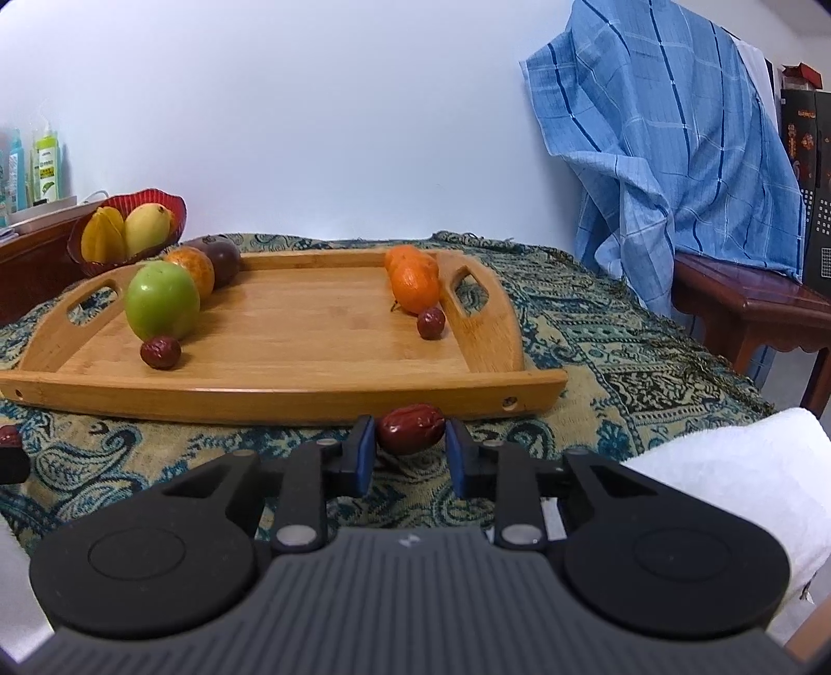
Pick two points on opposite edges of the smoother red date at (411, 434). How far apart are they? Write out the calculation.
Actual span: about 1.9 cm
Endpoints: (404, 407), (417, 452)
Span in the image = sqrt((417 - 404)^2 + (452 - 407)^2) = 47 px
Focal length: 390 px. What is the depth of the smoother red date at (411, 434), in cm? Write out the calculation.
Depth = focal length * actual span / span in the image = 390 * 1.9 / 47 = 15.8 cm
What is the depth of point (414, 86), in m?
0.635
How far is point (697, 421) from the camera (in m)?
0.202
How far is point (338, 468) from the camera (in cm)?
9.4
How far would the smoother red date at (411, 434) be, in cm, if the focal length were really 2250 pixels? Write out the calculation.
Depth = focal length * actual span / span in the image = 2250 * 1.9 / 47 = 91.0 cm
